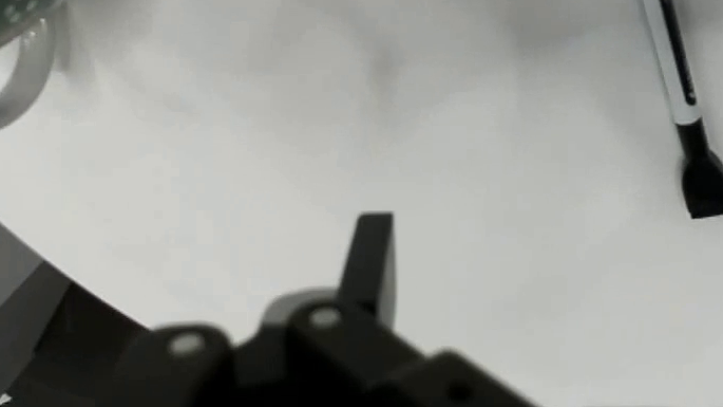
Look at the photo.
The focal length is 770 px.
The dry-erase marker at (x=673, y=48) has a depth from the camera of 0.260m.
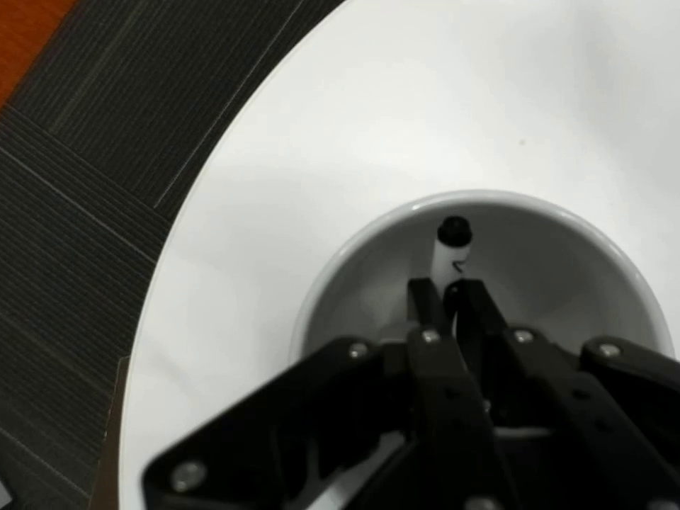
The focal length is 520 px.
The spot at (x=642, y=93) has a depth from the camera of 0.240m.
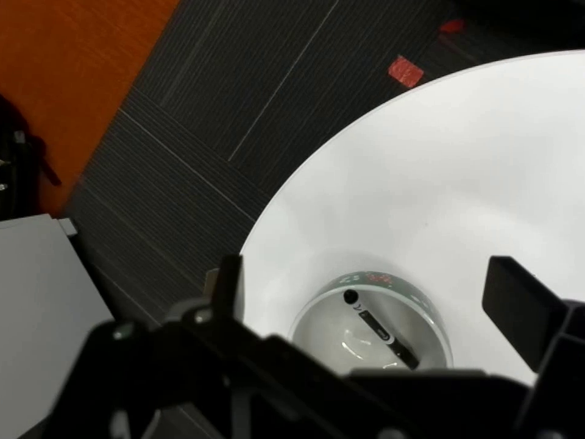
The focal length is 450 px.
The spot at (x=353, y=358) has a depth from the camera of 0.399m.
